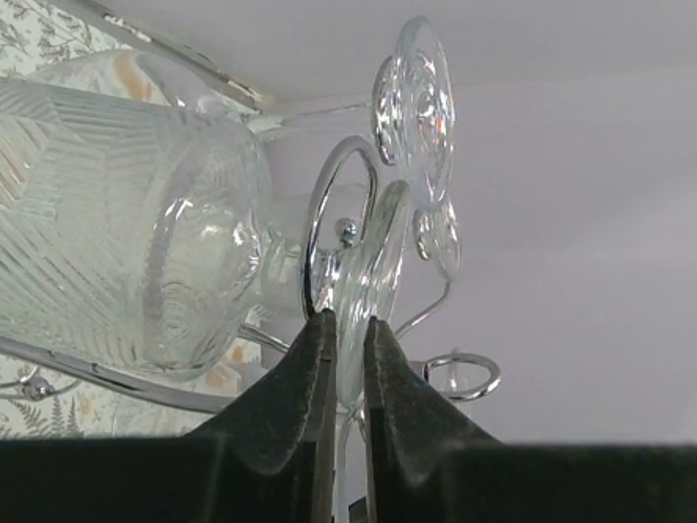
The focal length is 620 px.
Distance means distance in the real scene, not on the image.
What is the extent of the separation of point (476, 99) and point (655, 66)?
23.2 cm

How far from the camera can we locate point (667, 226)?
76.9cm

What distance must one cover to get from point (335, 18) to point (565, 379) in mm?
530

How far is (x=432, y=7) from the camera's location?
24.01 inches

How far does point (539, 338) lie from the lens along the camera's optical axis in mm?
814

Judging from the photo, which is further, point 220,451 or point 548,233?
point 548,233

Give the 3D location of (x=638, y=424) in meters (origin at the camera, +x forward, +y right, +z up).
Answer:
(0.765, 0.363, -0.204)

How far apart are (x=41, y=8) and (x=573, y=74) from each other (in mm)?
635

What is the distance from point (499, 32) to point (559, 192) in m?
0.244

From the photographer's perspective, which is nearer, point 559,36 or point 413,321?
point 559,36

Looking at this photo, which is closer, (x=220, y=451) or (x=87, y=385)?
(x=220, y=451)

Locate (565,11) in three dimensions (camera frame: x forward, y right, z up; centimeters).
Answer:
(62.4, 22.4, 25.7)

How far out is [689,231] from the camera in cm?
76.0

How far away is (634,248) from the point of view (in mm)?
780

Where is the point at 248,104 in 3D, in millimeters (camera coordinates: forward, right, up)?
(893, -144, 228)

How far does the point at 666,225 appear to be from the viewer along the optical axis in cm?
77.0

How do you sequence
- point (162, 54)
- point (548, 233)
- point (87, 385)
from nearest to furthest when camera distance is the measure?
point (87, 385) → point (162, 54) → point (548, 233)

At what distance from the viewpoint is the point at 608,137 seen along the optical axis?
0.805 metres

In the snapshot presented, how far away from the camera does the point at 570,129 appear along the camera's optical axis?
0.822m

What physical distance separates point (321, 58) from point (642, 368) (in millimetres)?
560

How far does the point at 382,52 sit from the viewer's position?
0.742m

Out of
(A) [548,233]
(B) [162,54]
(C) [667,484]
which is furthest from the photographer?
(A) [548,233]

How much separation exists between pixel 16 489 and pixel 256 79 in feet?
2.859
